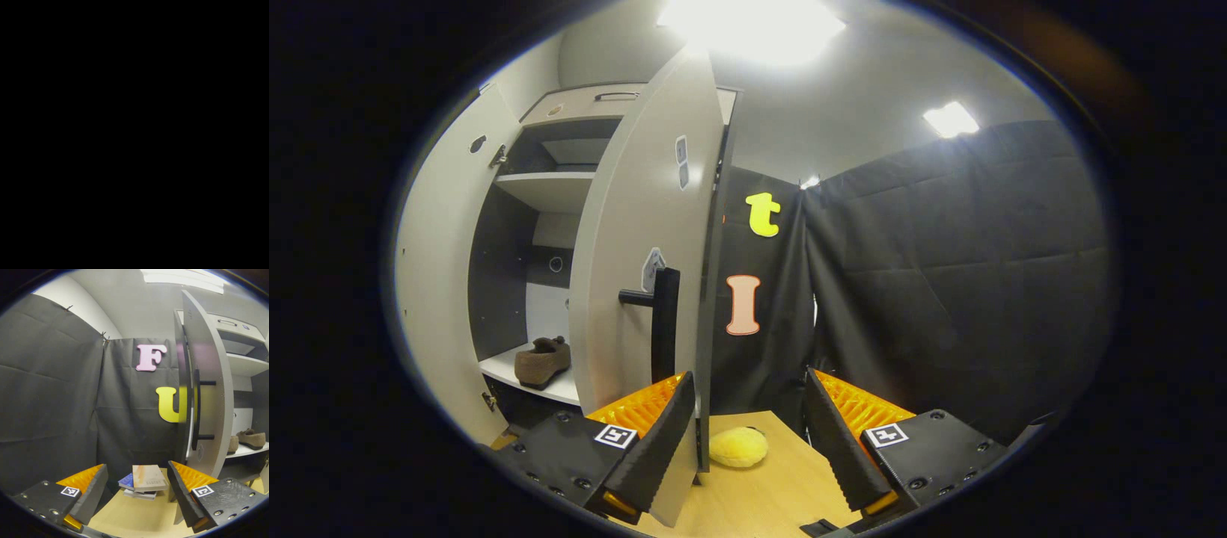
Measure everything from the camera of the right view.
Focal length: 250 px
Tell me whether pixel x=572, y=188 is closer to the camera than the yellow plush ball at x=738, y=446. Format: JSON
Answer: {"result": true}
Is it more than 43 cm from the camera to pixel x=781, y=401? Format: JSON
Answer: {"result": true}
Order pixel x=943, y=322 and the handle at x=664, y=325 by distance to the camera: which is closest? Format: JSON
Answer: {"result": "handle at x=664, y=325"}
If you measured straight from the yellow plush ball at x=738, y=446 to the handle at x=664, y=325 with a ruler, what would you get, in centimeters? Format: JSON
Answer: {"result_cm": 59.6}
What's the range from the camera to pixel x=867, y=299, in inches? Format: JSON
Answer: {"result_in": 32.0}
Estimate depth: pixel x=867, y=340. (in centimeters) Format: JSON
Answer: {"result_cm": 80.8}
